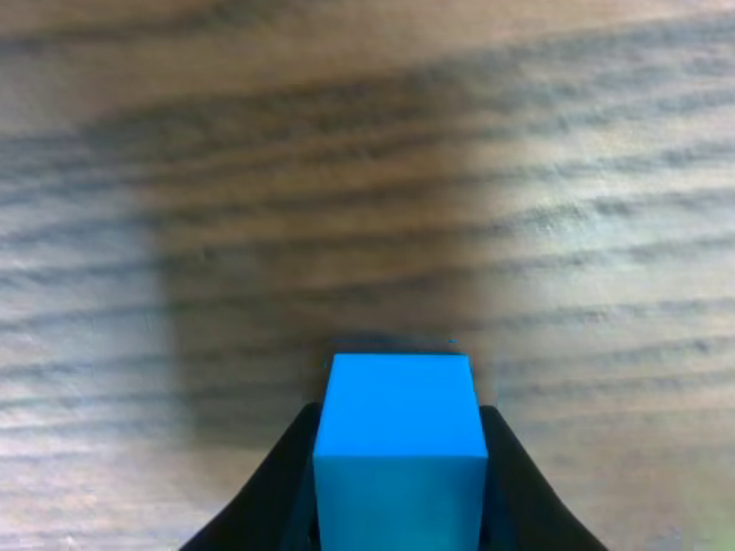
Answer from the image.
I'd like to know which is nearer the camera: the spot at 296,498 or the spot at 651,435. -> the spot at 296,498
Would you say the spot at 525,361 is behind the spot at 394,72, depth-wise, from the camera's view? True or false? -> true
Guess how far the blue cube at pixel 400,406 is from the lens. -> I'd estimate 8.2 cm.
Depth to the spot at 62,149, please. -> Somewhere near 8.2 cm.
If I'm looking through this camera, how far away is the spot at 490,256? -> Estimated at 8.7 cm.
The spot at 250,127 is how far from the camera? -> I'd estimate 8.0 cm.
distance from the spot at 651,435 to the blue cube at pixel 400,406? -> It's about 6.1 cm.
